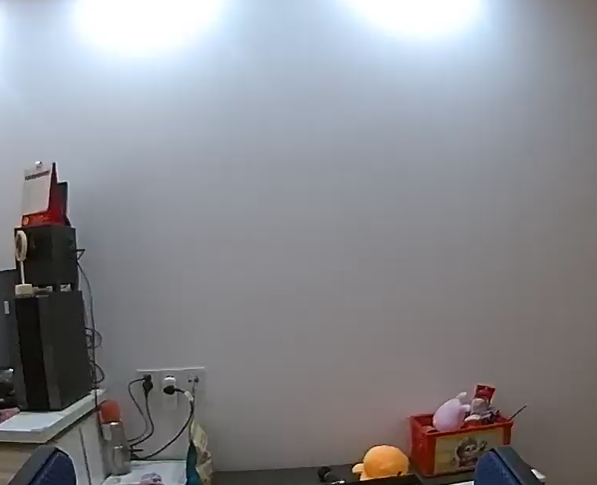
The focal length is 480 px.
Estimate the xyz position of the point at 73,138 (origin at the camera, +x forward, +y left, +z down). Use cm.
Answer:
(168.4, 84.8, -42.4)

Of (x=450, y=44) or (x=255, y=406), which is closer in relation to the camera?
(x=255, y=406)

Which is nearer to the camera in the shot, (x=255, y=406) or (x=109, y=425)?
(x=109, y=425)

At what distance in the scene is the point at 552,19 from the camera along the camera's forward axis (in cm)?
185.1

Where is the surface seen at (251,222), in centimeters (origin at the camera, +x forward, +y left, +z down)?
(167.7, 16.3, -7.1)

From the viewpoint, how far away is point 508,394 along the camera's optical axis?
1663 millimetres

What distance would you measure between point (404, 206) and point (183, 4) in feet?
3.91

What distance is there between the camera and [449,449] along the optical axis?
4.649 feet

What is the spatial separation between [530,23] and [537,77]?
0.28 metres

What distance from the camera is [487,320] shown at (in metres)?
1.69

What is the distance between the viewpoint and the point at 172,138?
1.70 meters

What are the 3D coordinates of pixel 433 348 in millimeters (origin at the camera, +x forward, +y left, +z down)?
(1665, -489, 372)

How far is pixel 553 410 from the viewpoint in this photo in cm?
166.6

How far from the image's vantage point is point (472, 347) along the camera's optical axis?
167.4cm

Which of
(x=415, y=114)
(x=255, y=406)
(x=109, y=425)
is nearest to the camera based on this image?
(x=109, y=425)

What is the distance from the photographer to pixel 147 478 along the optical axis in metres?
1.34

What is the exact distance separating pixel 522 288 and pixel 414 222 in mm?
501

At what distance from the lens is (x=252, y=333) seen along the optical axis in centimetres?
163.5

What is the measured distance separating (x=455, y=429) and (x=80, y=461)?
1213 mm

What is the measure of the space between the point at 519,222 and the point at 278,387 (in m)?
1.11

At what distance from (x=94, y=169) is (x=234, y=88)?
59.8 centimetres

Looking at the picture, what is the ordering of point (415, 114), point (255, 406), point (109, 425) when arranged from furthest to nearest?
point (415, 114) > point (255, 406) > point (109, 425)

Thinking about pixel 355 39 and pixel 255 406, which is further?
pixel 355 39
